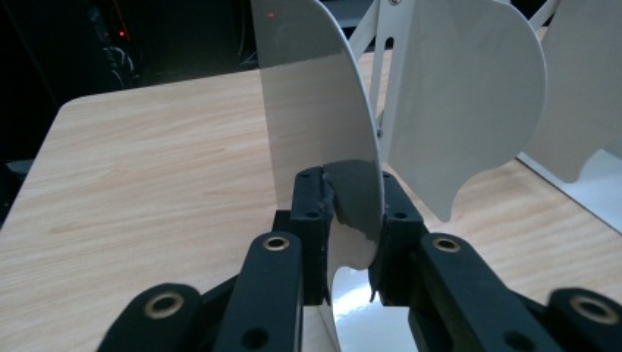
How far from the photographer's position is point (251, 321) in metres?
0.05

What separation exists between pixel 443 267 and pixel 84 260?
249 mm

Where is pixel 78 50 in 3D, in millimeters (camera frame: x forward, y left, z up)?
(1101, 812, 440)

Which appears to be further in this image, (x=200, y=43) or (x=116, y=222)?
(x=200, y=43)

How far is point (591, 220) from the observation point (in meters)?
0.25

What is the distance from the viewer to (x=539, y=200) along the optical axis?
262 mm

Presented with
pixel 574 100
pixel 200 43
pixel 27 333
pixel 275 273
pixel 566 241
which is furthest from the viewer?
pixel 200 43

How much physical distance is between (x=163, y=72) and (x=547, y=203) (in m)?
1.84

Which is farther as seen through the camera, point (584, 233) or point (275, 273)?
point (584, 233)

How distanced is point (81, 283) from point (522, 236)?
0.31m

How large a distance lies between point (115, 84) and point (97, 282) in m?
1.32

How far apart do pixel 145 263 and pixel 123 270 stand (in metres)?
0.01

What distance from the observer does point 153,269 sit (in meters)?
0.22

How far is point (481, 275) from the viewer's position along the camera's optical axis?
2.41 inches

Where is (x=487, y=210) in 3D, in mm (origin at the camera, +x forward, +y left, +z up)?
(255, -142, -27)

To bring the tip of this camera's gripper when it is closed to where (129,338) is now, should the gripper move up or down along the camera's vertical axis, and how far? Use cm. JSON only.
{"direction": "down", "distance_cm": 1.8}

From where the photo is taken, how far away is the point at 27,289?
0.681ft

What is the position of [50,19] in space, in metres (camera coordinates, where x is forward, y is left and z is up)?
(0.993, 0.819, 0.493)

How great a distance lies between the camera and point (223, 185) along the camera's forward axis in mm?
279

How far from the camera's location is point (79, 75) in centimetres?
112.2

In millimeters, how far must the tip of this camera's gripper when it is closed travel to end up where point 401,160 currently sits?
175

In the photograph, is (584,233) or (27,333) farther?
(584,233)

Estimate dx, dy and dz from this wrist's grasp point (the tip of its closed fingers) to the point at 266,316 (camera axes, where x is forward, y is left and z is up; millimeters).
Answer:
(-61, 17, -16)

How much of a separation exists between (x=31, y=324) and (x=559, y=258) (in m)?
0.34

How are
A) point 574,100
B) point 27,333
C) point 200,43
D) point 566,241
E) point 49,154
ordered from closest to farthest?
point 27,333 → point 566,241 → point 574,100 → point 49,154 → point 200,43

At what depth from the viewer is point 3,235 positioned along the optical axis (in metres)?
0.24

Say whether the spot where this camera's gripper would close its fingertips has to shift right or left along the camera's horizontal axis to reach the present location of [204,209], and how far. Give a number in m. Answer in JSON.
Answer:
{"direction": "left", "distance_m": 0.096}
